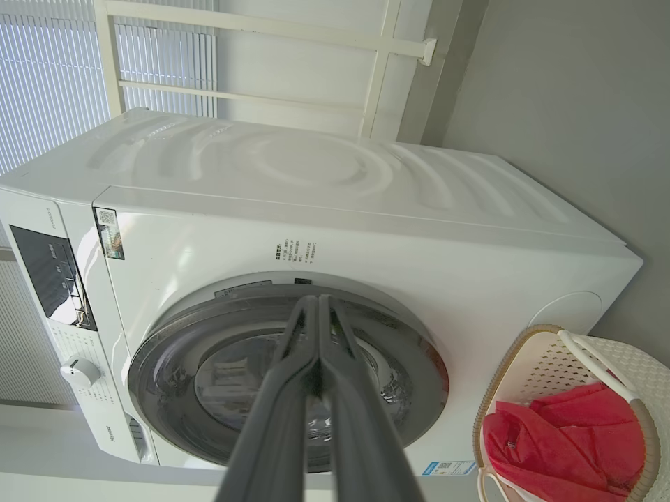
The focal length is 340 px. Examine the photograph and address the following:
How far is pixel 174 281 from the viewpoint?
43.5 cm

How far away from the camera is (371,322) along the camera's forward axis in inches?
16.42

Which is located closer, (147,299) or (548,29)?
(147,299)

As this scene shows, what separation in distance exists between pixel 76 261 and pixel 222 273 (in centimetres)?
20.2

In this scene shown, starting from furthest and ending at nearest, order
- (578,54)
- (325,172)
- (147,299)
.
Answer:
(578,54) → (325,172) → (147,299)

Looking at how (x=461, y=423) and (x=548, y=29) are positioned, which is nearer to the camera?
(x=461, y=423)

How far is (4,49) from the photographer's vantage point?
3.311 ft

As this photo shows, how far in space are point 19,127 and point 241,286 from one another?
1.296 meters

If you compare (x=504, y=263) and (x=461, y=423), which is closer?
(x=504, y=263)

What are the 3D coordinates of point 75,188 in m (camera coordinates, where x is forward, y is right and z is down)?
(0.409, -0.326, -0.079)

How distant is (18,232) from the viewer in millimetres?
415

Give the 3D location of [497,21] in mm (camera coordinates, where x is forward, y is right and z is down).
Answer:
(978, 427, -606)

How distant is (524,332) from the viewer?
19.62 inches

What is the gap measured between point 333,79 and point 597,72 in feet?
2.641

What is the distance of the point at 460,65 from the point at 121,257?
108.9 cm

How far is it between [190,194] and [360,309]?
0.868 ft

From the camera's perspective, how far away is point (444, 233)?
1.481ft

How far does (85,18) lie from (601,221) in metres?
1.426

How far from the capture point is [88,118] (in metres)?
1.136

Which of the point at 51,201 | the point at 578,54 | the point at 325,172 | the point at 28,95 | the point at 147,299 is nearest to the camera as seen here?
the point at 51,201

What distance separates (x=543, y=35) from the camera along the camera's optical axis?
790 mm

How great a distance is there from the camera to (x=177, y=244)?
1.352 ft

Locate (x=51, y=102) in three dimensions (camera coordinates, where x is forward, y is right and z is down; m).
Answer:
(1.104, -0.958, -0.508)
